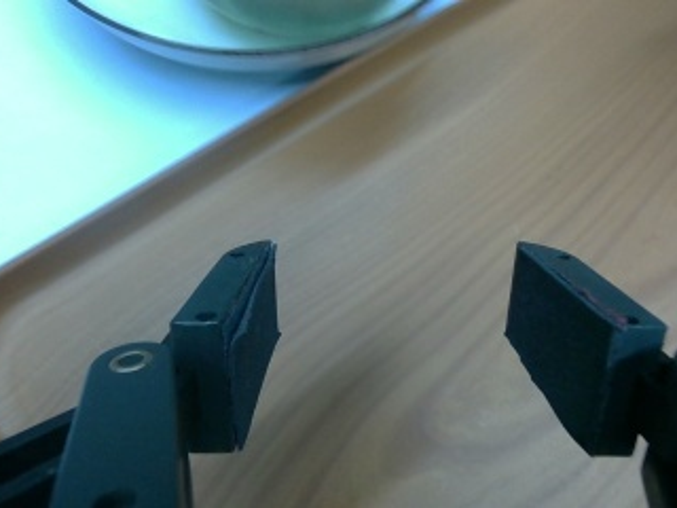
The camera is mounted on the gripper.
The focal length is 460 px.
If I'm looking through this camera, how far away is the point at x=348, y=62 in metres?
0.180 meters.
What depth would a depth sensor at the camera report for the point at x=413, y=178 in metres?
0.172 meters.
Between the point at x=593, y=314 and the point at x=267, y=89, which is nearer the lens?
The point at x=593, y=314.
